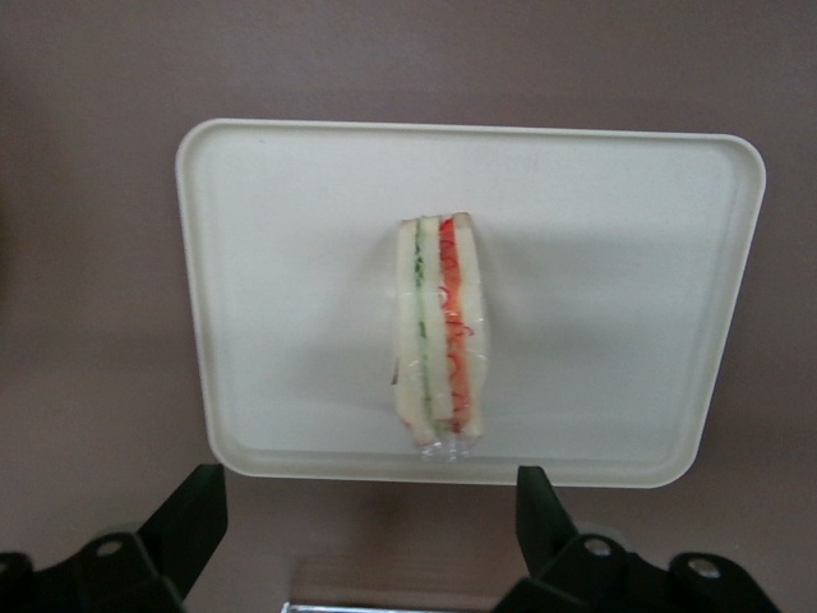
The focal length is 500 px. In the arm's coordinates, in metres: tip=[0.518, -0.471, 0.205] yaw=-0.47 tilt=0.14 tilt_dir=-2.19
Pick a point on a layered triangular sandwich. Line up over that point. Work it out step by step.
Layered triangular sandwich: at (442, 336)
Where the gripper would land: (395, 324)
Offset right in the image ≈ 0.029 m
Offset up in the image ≈ -0.004 m
Image right, in the arm's axes = (cos(yaw), sin(yaw)) = (cos(-0.47), sin(-0.47)) = (0.892, -0.453)
Image up, in the arm's axes = (-sin(yaw), cos(yaw)) = (0.453, 0.892)
Move = offset right × image right + offset up × image up = 0.029 × (0.892, -0.453) + (-0.004) × (0.453, 0.892) = (0.024, -0.017) m
Goal = tip + move = (0.518, -0.471) + (0.024, -0.017) = (0.542, -0.488) m
Distance to move = √(0.024² + (-0.017)²) = 0.029 m
Already lined up (within 0.02 m)? 0.029 ≥ 0.02, so no
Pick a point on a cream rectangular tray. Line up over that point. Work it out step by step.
Cream rectangular tray: at (282, 256)
Where the gripper would land: (395, 324)
Offset right in the image ≈ -0.079 m
Offset up in the image ≈ 0.034 m
Image right, in the arm's axes = (cos(yaw), sin(yaw)) = (cos(-0.47), sin(-0.47)) = (0.892, -0.453)
Image up, in the arm's axes = (-sin(yaw), cos(yaw)) = (0.453, 0.892)
Move = offset right × image right + offset up × image up = -0.079 × (0.892, -0.453) + 0.034 × (0.453, 0.892) = (-0.055, 0.066) m
Goal = tip + move = (0.518, -0.471) + (-0.055, 0.066) = (0.463, -0.405) m
Distance to move = √((-0.055)² + 0.066²) = 0.086 m
Already lined up (within 0.02 m)? 0.086 ≥ 0.02, so no
